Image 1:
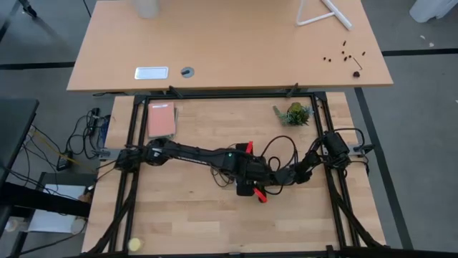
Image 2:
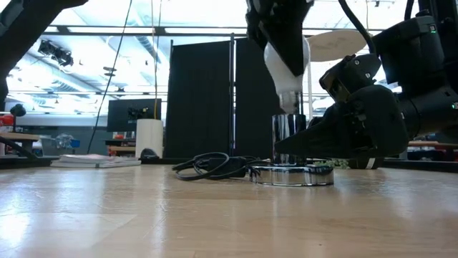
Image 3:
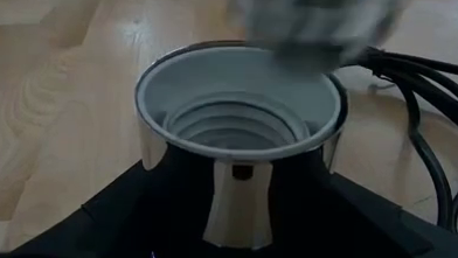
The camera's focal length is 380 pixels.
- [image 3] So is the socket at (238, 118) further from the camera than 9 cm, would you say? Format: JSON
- {"value": true}
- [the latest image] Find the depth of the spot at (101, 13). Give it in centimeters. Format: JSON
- {"value_cm": 33.4}
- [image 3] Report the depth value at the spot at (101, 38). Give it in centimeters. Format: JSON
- {"value_cm": 28.8}
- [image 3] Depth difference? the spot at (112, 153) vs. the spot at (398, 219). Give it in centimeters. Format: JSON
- {"value_cm": 11.4}
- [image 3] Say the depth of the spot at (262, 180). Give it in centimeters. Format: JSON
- {"value_cm": 7.7}
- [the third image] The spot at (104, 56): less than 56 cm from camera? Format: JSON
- {"value": true}
